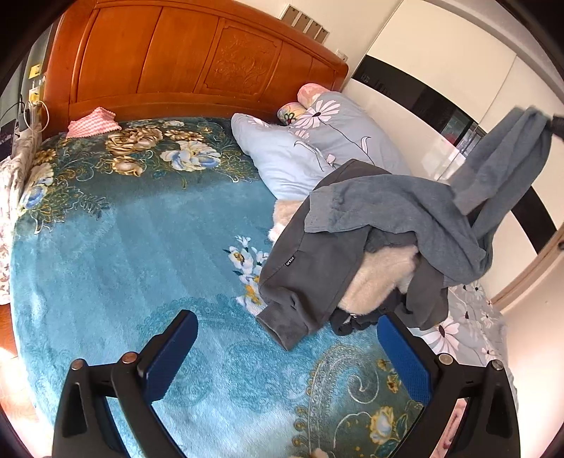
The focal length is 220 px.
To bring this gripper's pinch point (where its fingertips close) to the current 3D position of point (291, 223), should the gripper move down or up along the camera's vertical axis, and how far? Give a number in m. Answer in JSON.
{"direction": "up", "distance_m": 0.084}

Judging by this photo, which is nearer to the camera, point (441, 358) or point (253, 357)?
point (441, 358)

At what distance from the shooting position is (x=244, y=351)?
0.311 meters

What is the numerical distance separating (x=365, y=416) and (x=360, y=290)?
0.252 metres

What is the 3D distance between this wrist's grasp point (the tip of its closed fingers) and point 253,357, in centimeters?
23.2

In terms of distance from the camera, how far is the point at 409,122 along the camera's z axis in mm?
1120

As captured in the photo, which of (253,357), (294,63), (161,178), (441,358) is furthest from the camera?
(294,63)

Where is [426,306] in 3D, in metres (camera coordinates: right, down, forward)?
(0.266, 0.109, 0.331)

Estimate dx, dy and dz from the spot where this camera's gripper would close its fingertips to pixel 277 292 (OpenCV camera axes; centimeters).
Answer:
(-1.1, 4.1, 23.5)

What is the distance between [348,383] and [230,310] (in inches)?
10.17

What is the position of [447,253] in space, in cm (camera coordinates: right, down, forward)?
(27.8, 0.9, 29.4)

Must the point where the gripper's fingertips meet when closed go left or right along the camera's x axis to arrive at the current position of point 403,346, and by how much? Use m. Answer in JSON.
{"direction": "right", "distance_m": 0.053}

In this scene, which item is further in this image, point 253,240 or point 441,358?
point 253,240

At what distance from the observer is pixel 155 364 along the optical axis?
0.205ft

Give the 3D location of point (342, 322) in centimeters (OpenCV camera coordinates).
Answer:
(11.3, 14.3, 39.3)

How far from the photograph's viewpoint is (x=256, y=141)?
2.053 feet

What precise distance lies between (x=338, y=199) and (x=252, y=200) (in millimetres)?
265

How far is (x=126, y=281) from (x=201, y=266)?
0.144 meters

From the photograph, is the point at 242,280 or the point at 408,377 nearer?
the point at 408,377

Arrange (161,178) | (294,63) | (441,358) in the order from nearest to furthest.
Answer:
(441,358) < (161,178) < (294,63)

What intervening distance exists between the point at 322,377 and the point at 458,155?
4.939 ft

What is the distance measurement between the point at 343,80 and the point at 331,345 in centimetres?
146.3

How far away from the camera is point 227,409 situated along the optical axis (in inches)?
9.34

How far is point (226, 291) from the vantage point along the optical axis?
371 millimetres

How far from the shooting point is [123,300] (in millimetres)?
268

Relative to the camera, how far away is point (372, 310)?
1.249ft

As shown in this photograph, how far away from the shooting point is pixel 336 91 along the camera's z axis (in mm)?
1093
